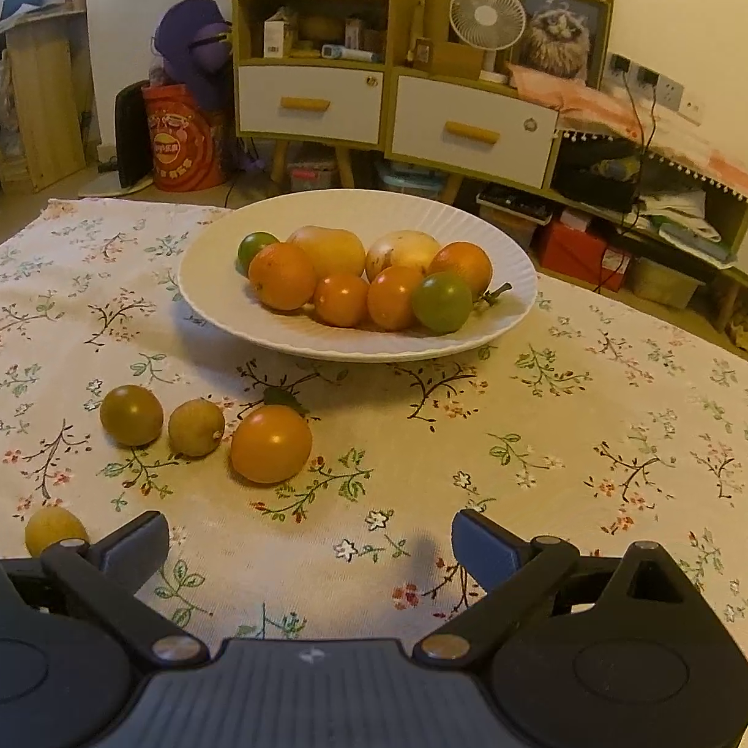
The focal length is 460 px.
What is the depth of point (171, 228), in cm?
35.7
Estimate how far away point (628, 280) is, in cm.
92.3
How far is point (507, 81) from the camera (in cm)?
78.6
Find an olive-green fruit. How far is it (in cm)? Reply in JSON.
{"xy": [131, 414], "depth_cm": 19.6}
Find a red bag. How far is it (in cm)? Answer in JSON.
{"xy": [183, 146], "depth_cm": 111.8}
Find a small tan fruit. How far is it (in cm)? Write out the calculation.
Pixel: (196, 426)
Edge pixels: (196, 398), (196, 459)
Apparent span = 459 - 398 = 61 px
Actual span ~ 2.7 cm
Distance = focal length * actual span / apparent span = 460 * 2.7 / 61 = 20.4 cm
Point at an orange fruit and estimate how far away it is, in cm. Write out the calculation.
Pixel: (270, 443)
Edge pixels: (264, 485), (278, 404)
Apparent span = sqrt((278 - 264)**2 + (485 - 404)**2) = 82 px
Actual span ~ 3.5 cm
Distance = focal length * actual span / apparent span = 460 * 3.5 / 82 = 19.6 cm
